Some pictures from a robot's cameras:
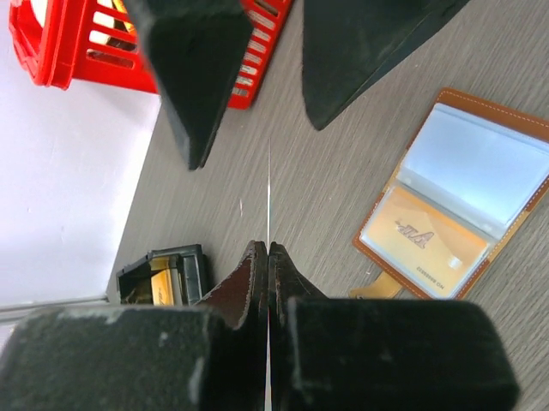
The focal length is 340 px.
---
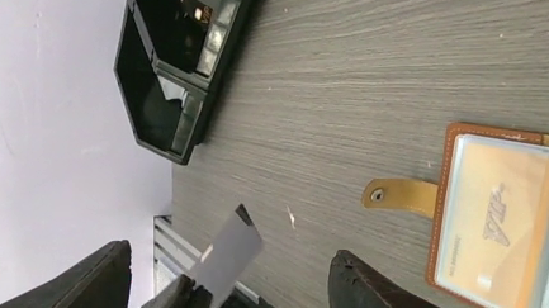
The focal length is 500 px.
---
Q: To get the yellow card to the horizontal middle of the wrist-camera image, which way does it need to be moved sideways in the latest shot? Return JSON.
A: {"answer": "left"}
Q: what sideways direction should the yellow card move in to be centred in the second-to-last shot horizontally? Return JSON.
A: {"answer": "left"}
